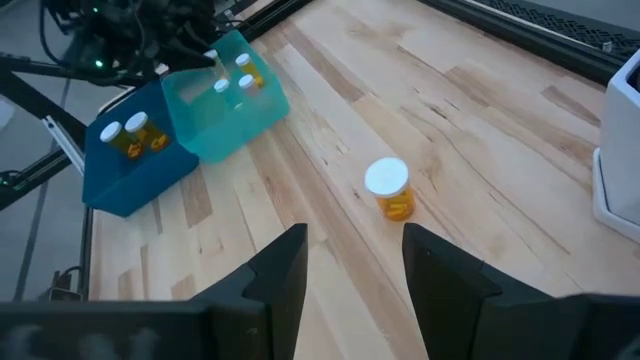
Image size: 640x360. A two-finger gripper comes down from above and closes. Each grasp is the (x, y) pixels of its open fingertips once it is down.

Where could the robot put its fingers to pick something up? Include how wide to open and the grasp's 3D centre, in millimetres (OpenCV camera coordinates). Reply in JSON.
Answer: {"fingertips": [[362, 200], [420, 180]], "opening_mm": 67, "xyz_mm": [75, 7, 356]}

